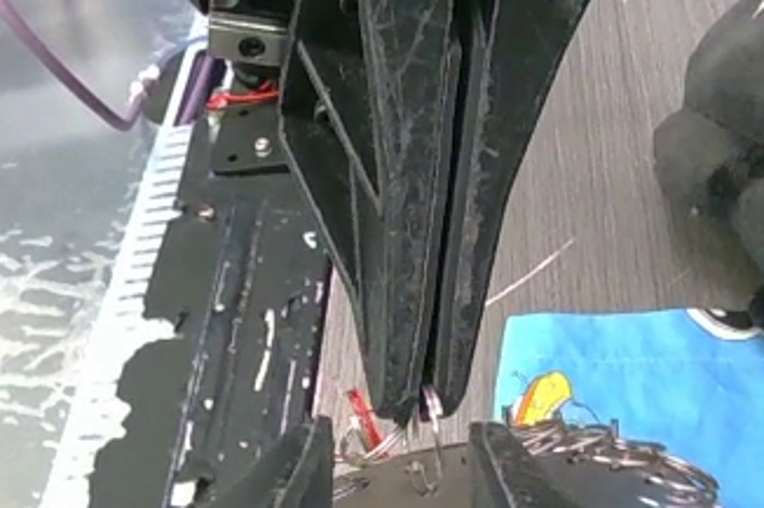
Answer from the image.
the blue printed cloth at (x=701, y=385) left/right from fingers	Right by 12.8 cm
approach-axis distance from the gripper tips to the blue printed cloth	15.7 cm
